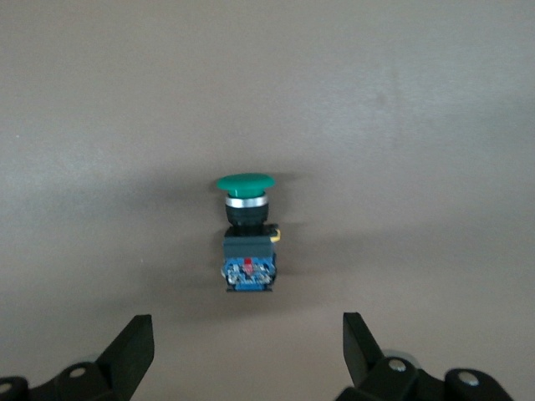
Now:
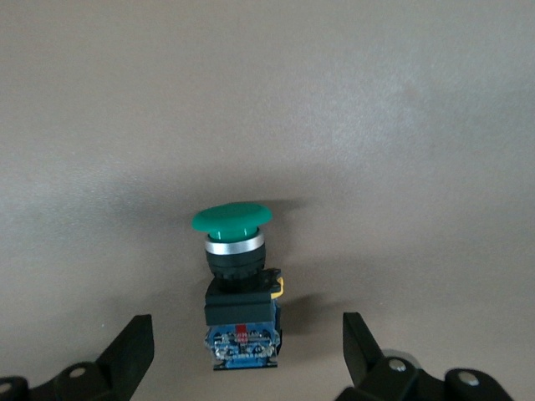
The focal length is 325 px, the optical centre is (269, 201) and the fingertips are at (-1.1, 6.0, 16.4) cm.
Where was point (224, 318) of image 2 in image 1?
[236, 253]
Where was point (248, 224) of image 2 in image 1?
[257, 186]
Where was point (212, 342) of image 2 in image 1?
[226, 270]
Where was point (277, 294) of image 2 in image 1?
[275, 238]
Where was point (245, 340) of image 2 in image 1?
[250, 270]
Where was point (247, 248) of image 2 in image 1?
[256, 204]
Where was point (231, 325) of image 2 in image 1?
[241, 258]
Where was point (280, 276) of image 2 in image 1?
[278, 228]
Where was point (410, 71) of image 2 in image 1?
[382, 83]
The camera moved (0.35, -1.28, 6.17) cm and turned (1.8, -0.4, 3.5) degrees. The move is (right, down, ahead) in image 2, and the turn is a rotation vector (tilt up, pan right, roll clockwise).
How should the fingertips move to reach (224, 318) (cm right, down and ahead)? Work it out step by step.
In image 1: (236, 253)
Lens distortion: small
Without the rotation = (236, 253) rotated by (-1.8, 0.4, -3.5) degrees = (242, 265)
Shift in y = 265 − 318 = -53 px
Pixels from centre = 265 − 201 = 64 px
Depth = (focal length × move down − pixels from centre × move ahead) / shift = (325 × (-1.28) − 64 × 6.17) / (-53) = (-416 − 394.88) / (-53) = -810.88 / (-53) = 15.3 cm
Right of the camera = (x − centre x) × depth / focal length = (224 − 269) × 15.3 / 325 = -2.1 cm
Down from the camera = (y − centre y) × depth / focal length = (318 − 201) × 15.3 / 325 = 5.5 cm
Offset = (right, down, depth) − fingertips = (-2.1, 5.5, 15.3) − (-1.1, 6.0, 16.4) = (-1.0, -0.5, -1.1) cm
Between the fingers? yes
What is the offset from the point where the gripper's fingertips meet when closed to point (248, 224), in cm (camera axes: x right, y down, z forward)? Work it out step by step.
In image 1: (257, 186)
Lens distortion: small
Without the rotation = (257, 186) rotated by (-1.8, 0.4, -3.5) degrees = (259, 197)
Shift in y = 197 − 224 = -27 px
Pixels from centre = 197 − 201 = -4 px
Depth = (focal length × move down − pixels from centre × move ahead) / shift = (325 × (-1.28) − (-4) × 6.17) / (-27) = (-416 − (-24.68)) / (-27) = -391.32 / (-27) = 14.5 cm
Right of the camera = (x − centre x) × depth / focal length = (248 − 269) × 14.5 / 325 = -0.9 cm
Down from the camera = (y − centre y) × depth / focal length = (224 − 201) × 14.5 / 325 = 1.0 cm
Offset = (right, down, depth) − fingertips = (-0.9, 1.0, 14.5) − (-1.1, 6.0, 16.4) = (0.2, -5.0, -1.9) cm
Between the fingers? no
